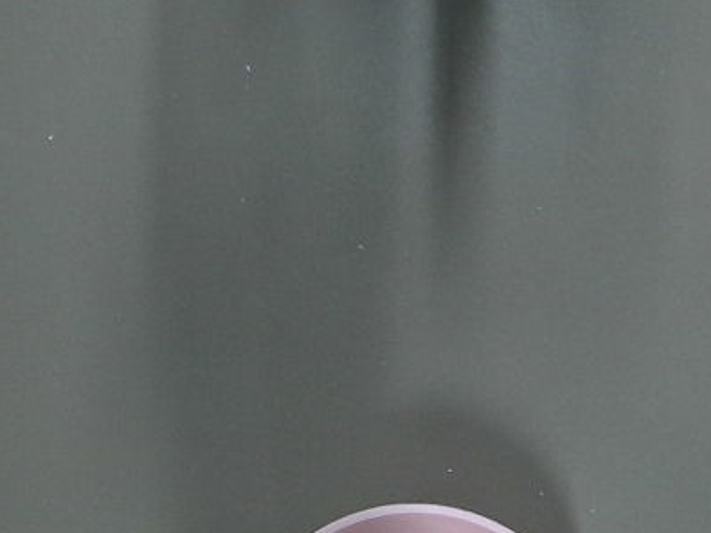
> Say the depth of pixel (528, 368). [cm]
34.6 cm.
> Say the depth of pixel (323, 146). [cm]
36.3 cm.
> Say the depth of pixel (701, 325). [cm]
33.9 cm.
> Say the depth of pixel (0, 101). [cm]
37.9 cm.
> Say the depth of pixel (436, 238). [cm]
35.4 cm.
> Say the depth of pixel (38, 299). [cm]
37.0 cm.
